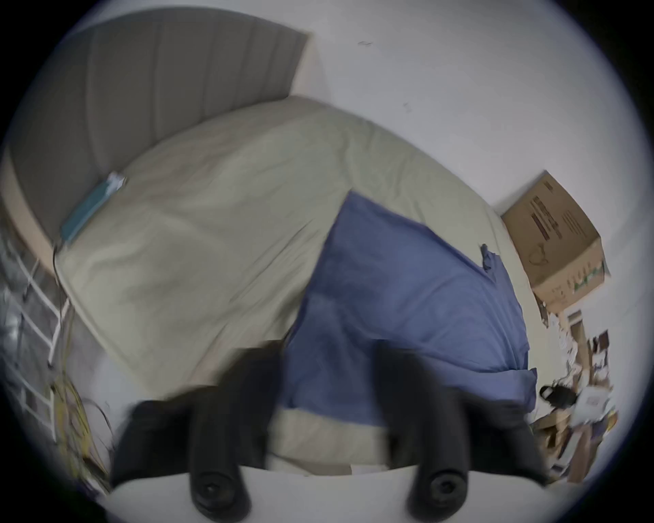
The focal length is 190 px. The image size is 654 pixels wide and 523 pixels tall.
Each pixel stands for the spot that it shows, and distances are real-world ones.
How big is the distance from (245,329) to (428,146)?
1.14 meters

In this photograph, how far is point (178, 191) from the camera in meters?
0.24

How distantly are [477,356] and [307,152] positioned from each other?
56.9 centimetres

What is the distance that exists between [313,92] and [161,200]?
0.99m

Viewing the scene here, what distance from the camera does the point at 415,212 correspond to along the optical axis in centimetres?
42.6

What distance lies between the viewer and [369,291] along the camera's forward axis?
264 millimetres

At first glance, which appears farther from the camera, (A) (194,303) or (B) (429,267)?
(B) (429,267)

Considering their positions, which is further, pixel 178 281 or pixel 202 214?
pixel 202 214

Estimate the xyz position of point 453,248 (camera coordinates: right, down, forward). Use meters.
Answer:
(0.295, -0.032, 0.393)

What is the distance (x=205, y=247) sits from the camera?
0.21 metres

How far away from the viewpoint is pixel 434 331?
0.896 ft

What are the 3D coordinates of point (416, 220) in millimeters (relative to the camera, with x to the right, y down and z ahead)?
(203, -95, 405)

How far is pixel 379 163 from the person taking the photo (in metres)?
0.51

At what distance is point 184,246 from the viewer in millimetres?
204

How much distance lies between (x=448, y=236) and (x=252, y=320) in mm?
477

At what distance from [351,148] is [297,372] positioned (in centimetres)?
56.0

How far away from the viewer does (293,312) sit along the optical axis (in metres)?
0.21

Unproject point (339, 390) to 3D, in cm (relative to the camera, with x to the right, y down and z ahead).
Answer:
(1.3, 13.7, 17.8)

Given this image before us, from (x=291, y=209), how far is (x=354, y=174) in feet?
0.70

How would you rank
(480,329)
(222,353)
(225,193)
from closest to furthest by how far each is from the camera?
(222,353) → (225,193) → (480,329)

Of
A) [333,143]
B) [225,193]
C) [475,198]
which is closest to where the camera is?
[225,193]

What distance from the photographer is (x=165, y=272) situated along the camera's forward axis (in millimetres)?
178
